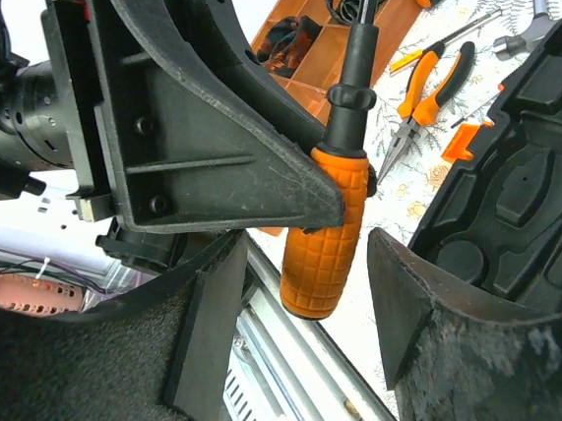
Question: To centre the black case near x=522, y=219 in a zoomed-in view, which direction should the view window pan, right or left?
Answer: right

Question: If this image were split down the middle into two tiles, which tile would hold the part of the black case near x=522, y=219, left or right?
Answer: right

